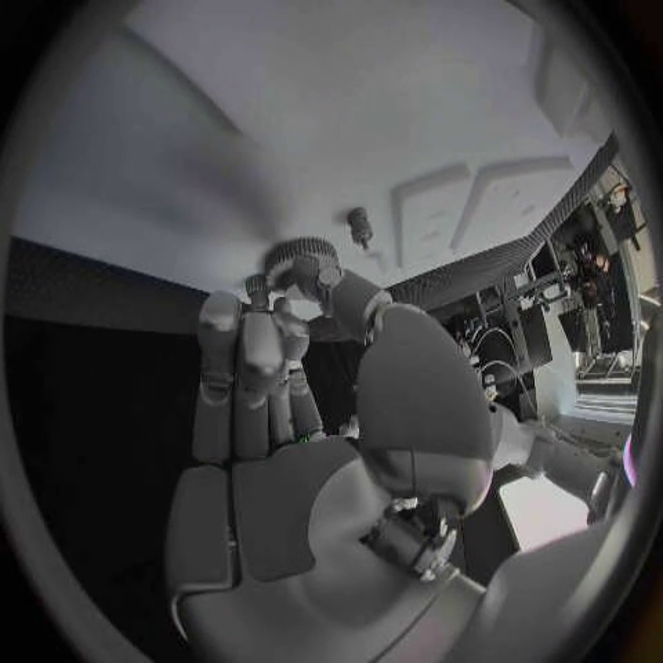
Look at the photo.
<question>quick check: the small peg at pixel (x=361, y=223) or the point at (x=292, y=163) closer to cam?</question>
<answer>the point at (x=292, y=163)</answer>
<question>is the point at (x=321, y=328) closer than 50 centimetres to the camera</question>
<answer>yes</answer>
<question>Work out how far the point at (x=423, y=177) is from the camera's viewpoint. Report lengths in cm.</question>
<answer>8.7 centimetres</answer>
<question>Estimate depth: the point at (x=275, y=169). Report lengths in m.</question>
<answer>0.071 metres</answer>
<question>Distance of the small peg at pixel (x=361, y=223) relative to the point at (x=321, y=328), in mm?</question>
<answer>299 millimetres</answer>
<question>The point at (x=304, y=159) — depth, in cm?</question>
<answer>7.0 centimetres</answer>
